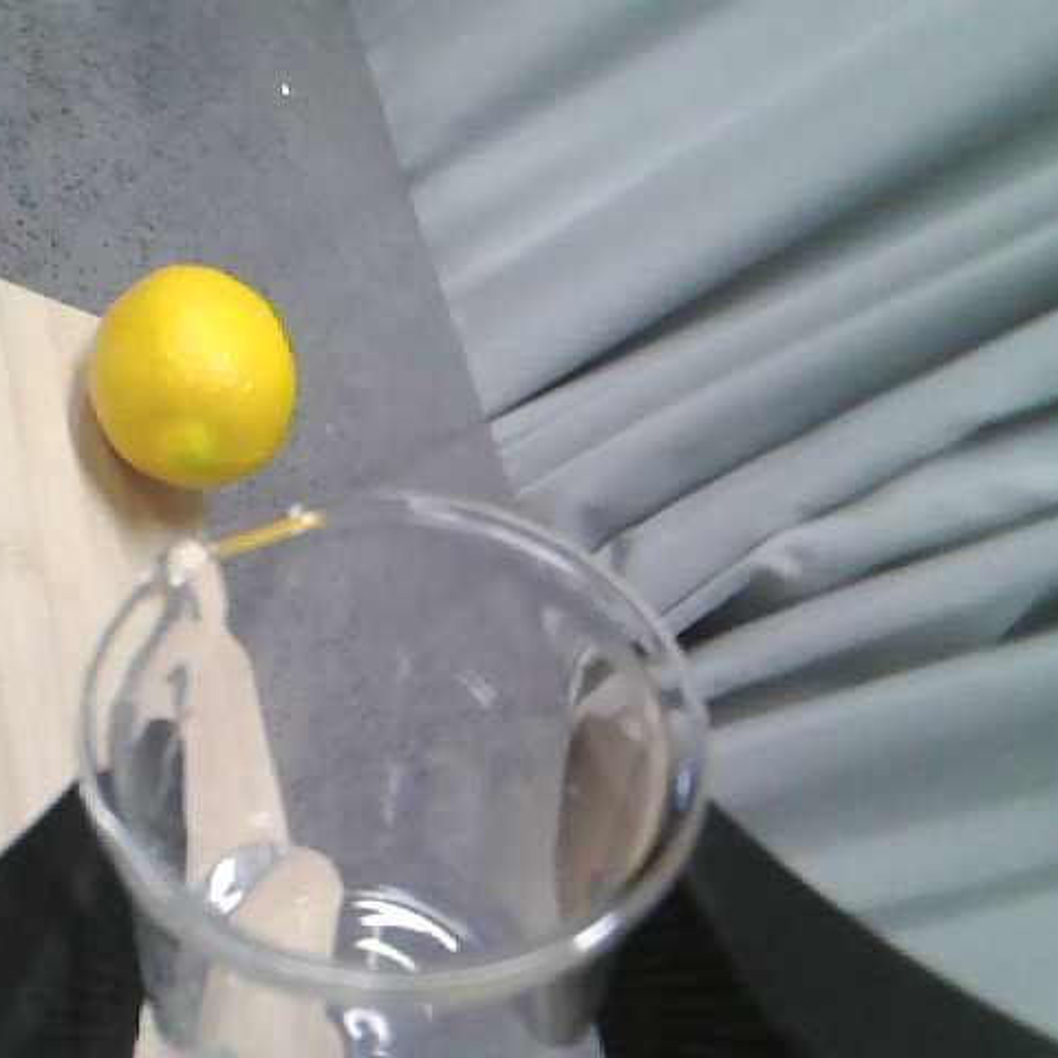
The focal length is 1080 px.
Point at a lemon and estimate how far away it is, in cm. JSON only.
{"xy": [190, 358], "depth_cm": 32.2}
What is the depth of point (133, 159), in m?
0.48
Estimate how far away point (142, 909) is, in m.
0.08
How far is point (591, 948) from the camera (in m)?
0.08
